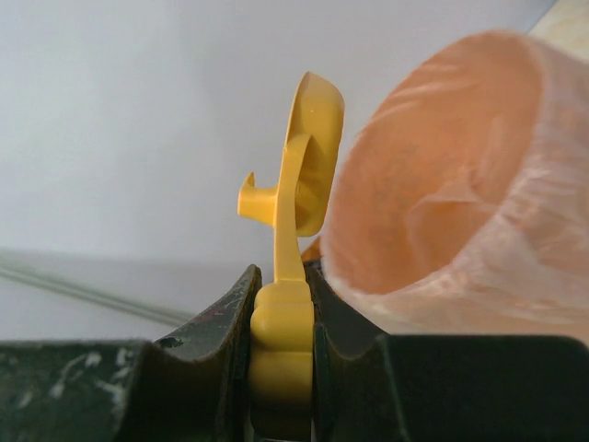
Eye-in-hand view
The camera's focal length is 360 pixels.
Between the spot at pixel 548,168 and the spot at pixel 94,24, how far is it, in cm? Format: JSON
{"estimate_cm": 67.3}
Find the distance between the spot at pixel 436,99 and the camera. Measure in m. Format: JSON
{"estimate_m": 0.366}
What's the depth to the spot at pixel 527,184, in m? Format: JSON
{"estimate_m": 0.189}
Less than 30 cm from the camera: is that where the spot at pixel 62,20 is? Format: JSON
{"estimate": false}
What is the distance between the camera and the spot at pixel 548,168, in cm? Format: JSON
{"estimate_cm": 18.6}
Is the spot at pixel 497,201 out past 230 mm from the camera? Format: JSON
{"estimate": true}
